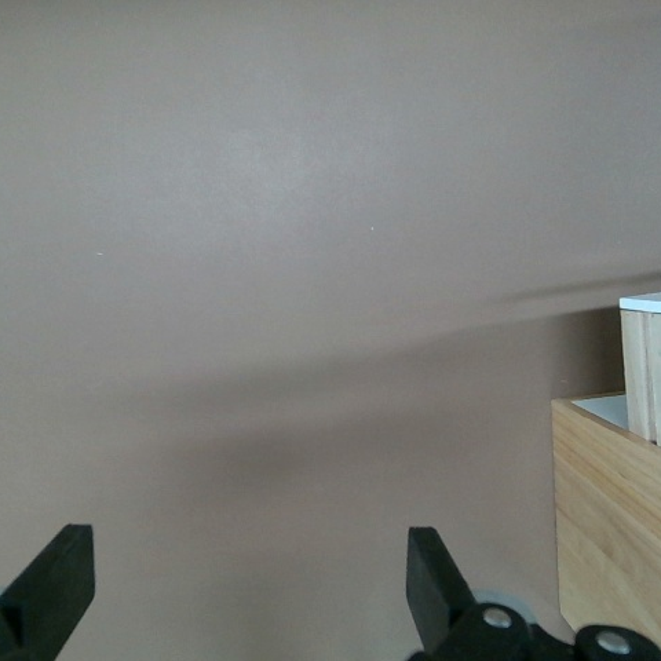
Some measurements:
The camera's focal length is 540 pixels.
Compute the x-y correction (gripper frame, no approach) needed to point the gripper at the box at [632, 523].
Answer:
31 centimetres to the right / 13 centimetres down
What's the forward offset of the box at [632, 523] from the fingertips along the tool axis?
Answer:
29 centimetres
